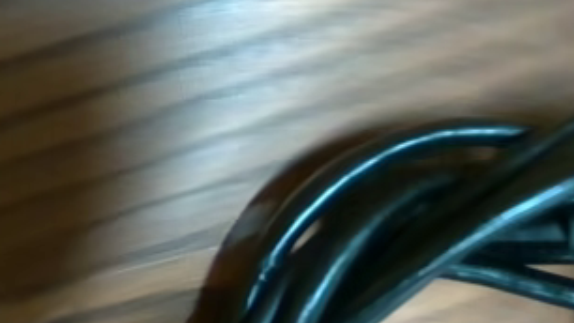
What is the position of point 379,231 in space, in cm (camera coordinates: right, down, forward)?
(1.4, 1.1, 9.3)

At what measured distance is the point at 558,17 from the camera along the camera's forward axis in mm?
108

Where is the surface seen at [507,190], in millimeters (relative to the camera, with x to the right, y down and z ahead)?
(32, 4, 93)

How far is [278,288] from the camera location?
90 mm

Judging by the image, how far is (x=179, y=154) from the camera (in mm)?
89

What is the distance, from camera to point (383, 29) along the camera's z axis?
0.097 metres

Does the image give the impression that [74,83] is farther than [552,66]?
No

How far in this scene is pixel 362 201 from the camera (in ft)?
0.311

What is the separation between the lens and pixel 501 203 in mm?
92

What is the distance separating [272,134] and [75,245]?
0.034 m

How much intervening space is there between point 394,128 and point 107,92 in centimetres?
4.6

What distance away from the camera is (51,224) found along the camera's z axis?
0.276ft

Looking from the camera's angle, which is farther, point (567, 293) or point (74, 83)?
point (567, 293)

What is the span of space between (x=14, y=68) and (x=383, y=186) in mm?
56

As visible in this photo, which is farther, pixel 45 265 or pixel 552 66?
pixel 552 66

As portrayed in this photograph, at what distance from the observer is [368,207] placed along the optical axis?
0.307ft

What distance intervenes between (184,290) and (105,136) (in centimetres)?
2.7

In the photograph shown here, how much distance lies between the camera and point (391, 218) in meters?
0.094

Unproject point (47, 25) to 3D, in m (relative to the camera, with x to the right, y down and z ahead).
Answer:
(-0.032, -0.018, 0.079)

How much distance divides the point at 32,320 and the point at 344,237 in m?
0.048
